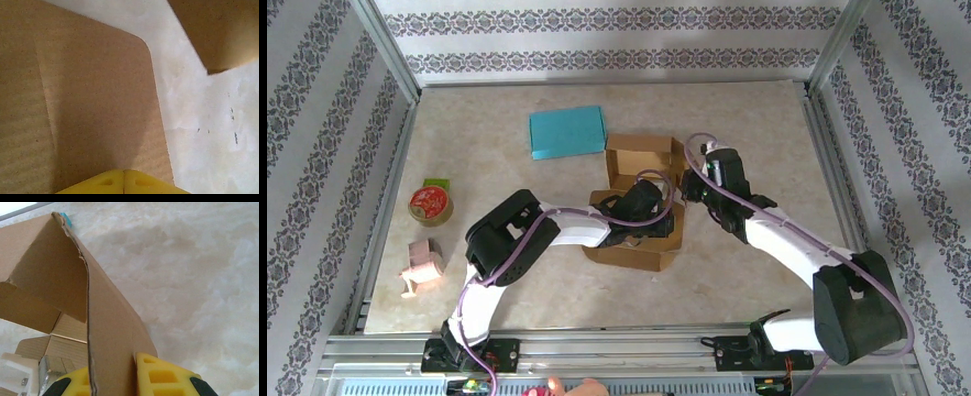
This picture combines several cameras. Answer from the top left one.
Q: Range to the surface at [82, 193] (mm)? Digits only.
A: 73
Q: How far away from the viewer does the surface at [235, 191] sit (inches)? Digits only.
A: 5.7
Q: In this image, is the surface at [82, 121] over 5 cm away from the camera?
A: Yes
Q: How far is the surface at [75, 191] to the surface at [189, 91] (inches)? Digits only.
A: 3.1
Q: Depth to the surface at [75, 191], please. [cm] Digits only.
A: 7.4
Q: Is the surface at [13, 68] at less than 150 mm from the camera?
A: Yes
